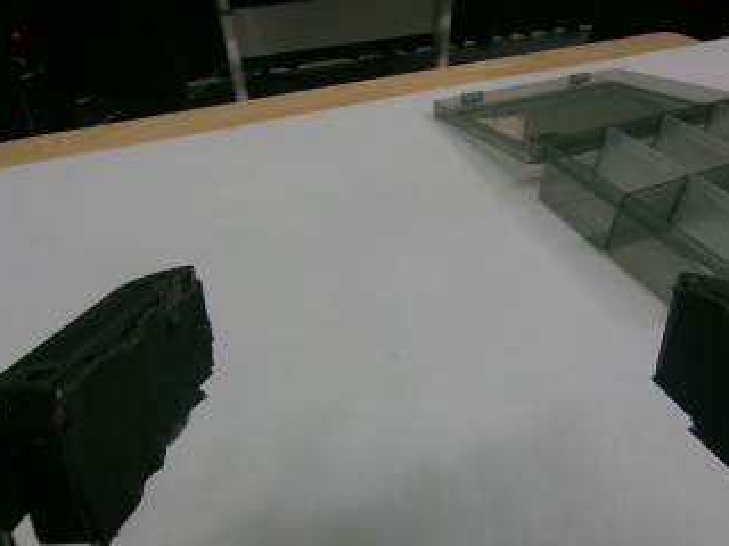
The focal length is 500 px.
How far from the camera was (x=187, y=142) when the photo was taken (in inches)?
15.42

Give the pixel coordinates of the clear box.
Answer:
(702, 185)

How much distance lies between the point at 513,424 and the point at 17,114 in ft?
4.518

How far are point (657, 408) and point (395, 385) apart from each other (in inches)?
4.37

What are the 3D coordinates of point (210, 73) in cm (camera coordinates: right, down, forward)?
(-59.1, -77.0, 193.1)

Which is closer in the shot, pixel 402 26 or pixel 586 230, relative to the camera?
pixel 586 230

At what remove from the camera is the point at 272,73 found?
208.3 centimetres

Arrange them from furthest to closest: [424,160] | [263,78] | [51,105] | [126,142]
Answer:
[263,78]
[51,105]
[126,142]
[424,160]

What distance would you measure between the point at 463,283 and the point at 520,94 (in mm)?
254

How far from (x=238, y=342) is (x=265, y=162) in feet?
0.557

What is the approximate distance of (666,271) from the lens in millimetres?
240

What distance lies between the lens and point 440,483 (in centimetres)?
18.3

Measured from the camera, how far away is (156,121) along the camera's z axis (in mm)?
463

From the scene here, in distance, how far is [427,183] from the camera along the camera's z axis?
0.337 meters

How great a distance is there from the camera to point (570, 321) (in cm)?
24.0

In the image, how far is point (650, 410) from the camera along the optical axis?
0.662ft

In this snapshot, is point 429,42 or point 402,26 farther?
point 429,42

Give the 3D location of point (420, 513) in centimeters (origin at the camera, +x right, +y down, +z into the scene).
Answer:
(2.0, 8.6, 17.6)
